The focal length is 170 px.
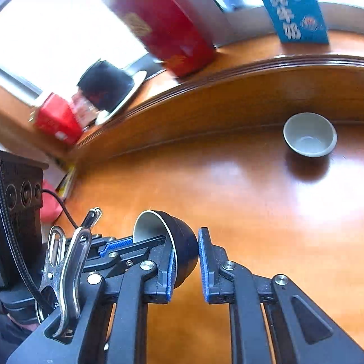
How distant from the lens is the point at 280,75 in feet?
0.43

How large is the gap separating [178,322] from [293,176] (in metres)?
0.22

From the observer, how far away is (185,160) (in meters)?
0.27

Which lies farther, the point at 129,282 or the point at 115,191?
the point at 115,191

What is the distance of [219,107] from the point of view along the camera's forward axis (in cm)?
20.9

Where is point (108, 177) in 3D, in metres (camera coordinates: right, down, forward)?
(-0.190, -0.013, 0.418)

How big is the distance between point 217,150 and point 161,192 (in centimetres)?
10.7

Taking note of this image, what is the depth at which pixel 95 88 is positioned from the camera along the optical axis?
249 mm

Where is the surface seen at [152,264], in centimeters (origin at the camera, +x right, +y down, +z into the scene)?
(-1.5, 4.1, 7.9)

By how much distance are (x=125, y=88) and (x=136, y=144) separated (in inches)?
5.05

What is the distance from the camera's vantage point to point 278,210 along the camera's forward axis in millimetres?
157

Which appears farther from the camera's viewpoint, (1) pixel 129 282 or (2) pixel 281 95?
(2) pixel 281 95

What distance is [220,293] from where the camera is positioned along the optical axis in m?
0.06

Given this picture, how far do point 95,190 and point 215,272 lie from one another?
45.5cm

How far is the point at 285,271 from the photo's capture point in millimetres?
126

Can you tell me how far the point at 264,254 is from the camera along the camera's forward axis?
0.480ft

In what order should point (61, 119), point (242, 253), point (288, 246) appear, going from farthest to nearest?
point (61, 119) → point (242, 253) → point (288, 246)

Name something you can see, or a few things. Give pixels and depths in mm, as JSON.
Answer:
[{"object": "raised back ledge", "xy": [245, 83], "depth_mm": 163}]
